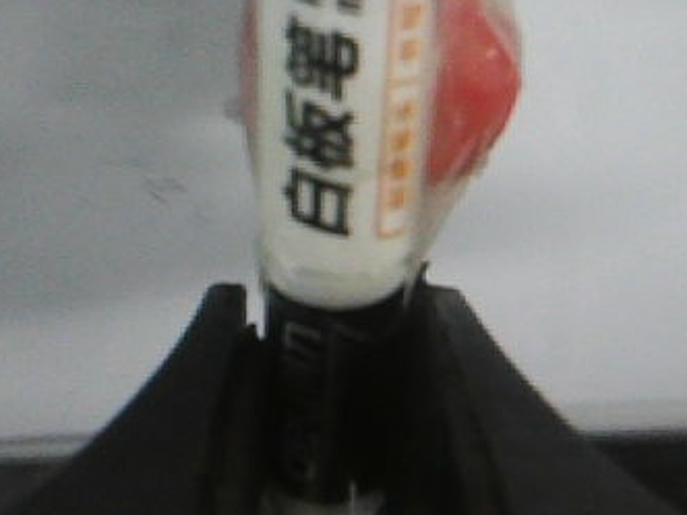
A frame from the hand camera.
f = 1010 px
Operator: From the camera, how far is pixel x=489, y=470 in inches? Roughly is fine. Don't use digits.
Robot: three inches
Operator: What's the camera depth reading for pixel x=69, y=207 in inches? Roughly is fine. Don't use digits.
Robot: eight inches
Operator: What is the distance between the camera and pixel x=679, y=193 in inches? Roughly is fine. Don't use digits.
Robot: seven inches
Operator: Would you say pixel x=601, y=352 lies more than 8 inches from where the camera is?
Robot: yep
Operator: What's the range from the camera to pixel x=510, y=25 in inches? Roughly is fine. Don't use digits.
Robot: four inches
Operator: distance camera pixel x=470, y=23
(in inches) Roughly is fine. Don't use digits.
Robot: four inches
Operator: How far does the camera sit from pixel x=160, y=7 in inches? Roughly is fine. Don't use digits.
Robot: six inches
